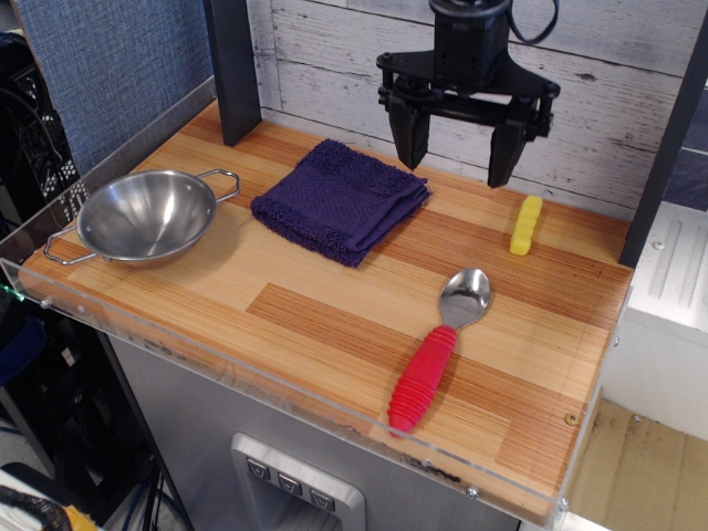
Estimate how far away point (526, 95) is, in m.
0.351
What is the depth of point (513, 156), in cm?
37.3
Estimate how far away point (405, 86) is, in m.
0.385
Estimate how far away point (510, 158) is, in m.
0.376
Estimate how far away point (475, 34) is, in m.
0.336
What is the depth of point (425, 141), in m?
0.424
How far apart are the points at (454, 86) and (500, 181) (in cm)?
6.5
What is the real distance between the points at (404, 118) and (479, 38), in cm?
7.0
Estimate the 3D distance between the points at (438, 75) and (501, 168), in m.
0.065
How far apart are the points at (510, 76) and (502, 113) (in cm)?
2.0
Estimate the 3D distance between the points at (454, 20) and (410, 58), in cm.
5.7
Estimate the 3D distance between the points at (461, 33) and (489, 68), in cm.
2.7
